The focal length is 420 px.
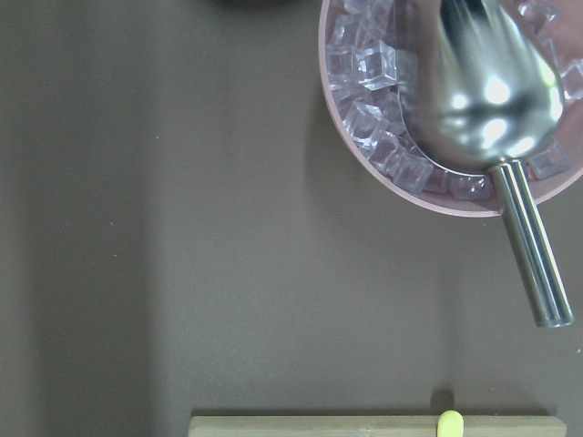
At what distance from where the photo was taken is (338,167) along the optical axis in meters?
0.339

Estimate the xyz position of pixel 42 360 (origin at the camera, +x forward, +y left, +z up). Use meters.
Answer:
(0.331, 0.197, -0.113)

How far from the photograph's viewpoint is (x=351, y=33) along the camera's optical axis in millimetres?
277

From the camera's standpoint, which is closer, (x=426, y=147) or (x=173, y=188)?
(x=426, y=147)

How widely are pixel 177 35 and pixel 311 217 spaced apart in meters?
0.172

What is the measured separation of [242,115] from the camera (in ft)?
1.071

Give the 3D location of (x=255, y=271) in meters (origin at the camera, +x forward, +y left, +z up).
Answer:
(0.341, 0.030, -0.044)

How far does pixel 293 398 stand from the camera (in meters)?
0.356

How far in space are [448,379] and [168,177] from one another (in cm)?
29.3

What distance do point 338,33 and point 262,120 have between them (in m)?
0.088

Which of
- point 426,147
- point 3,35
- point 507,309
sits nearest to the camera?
point 426,147

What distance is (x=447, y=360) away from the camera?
14.46 inches

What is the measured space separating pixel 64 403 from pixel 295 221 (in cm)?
23.6

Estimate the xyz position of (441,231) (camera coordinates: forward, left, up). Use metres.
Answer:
(0.354, -0.125, -0.012)

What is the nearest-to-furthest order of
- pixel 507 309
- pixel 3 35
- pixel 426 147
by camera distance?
pixel 426 147
pixel 3 35
pixel 507 309

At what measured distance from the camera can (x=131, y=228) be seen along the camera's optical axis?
0.327 meters

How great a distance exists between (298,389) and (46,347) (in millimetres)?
204

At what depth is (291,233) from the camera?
0.341 meters

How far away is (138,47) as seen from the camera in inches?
12.32

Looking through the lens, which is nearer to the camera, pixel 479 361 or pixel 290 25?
pixel 290 25

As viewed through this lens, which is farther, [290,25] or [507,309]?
[507,309]

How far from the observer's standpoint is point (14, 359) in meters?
0.328

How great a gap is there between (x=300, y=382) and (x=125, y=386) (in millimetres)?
142
